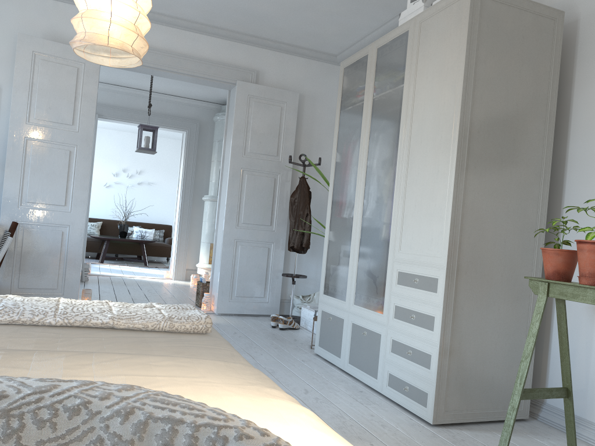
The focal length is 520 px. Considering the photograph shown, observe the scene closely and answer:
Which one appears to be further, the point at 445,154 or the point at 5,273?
the point at 5,273

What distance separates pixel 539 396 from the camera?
7.35 feet

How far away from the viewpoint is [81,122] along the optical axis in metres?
4.60

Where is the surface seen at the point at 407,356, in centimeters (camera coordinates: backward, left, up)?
(-274, -58, -66)

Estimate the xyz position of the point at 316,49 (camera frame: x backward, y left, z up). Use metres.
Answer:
(-5.37, -0.20, 1.91)

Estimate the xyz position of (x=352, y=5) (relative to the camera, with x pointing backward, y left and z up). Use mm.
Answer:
(-4297, -463, 1894)

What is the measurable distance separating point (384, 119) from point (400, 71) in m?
0.53

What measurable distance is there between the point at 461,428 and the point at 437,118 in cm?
156

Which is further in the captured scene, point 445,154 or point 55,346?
point 445,154

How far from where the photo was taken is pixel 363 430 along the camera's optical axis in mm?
2374

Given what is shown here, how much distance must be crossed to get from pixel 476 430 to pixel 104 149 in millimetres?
10543

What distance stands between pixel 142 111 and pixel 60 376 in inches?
295

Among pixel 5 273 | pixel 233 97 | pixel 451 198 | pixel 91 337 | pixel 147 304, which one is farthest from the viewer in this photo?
pixel 233 97

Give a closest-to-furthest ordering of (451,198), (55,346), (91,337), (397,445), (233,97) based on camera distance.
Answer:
(55,346) → (91,337) → (397,445) → (451,198) → (233,97)

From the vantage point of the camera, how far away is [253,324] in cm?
478

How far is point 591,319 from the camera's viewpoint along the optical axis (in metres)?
2.58

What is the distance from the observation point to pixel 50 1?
456cm

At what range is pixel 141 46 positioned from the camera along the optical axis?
233cm

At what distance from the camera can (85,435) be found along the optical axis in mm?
337

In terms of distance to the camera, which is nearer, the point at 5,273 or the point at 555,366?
the point at 555,366

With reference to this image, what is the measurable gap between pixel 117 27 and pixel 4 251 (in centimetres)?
269

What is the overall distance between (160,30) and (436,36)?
311 centimetres

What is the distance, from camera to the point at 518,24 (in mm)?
2620
